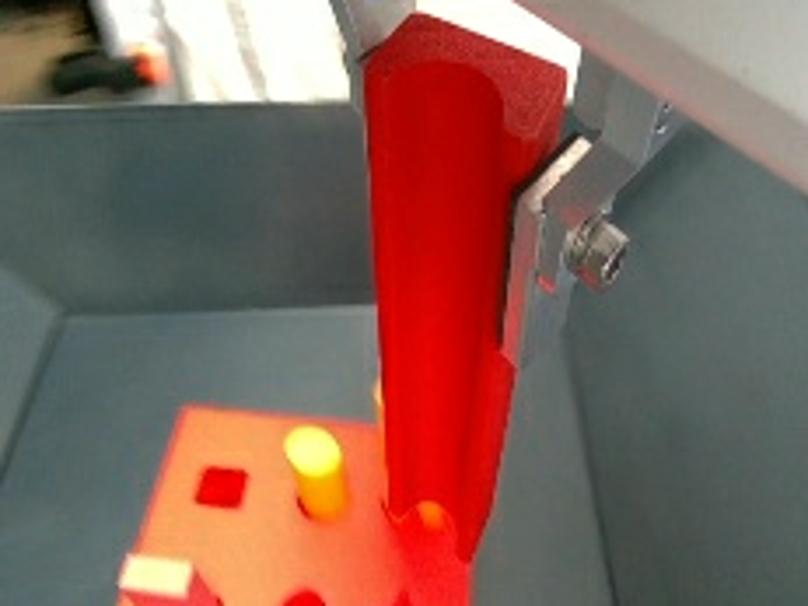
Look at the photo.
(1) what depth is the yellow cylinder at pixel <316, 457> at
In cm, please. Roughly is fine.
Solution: 35 cm
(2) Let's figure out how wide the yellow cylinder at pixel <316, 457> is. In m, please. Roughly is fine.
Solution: 0.03 m
